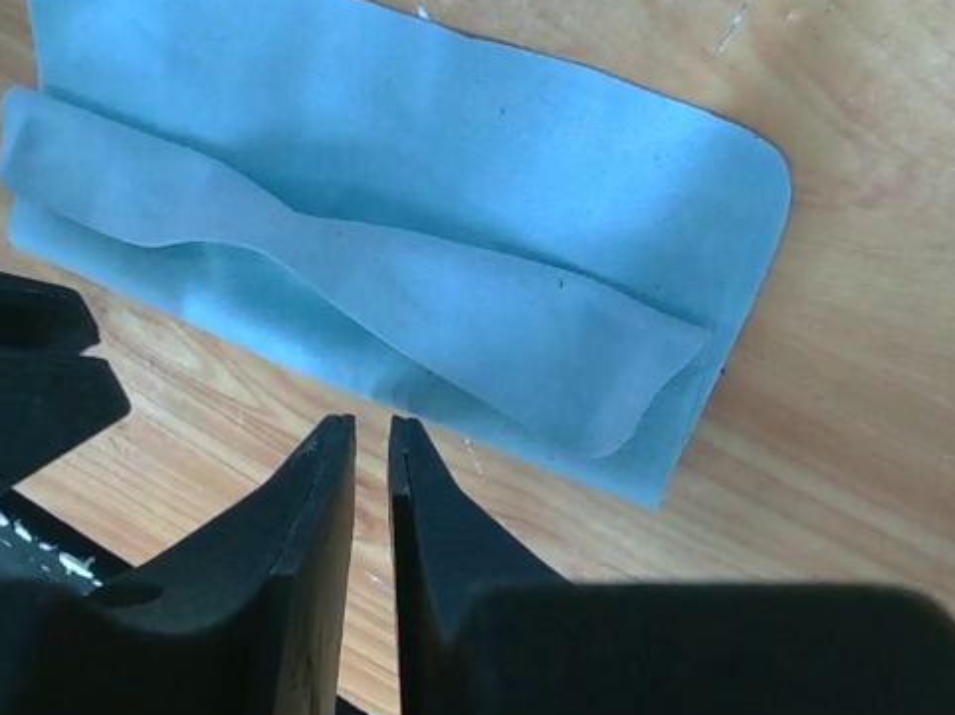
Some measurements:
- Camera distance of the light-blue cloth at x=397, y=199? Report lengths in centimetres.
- I'd say 14.8 cm.
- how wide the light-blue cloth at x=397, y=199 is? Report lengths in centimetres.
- Something like 6.7 cm.
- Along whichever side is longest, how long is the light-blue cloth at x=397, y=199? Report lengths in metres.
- Best guess, 0.138 m.
